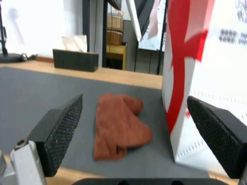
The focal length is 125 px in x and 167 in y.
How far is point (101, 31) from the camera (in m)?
1.231
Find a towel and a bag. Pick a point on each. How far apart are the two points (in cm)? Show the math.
Towel: at (118, 126), depth: about 21.7 cm
Bag: at (205, 69), depth: about 17.5 cm
Offset in the image plane: about 14.1 cm
Depth offset = 21.7 - 17.5 = 4.2 cm
Straight-line distance = sqrt(offset in the image plane^2 + depth offset^2) = sqrt(14.1^2 + 4.2^2) = 14.7 cm
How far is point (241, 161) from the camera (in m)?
0.072
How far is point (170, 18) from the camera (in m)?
0.310
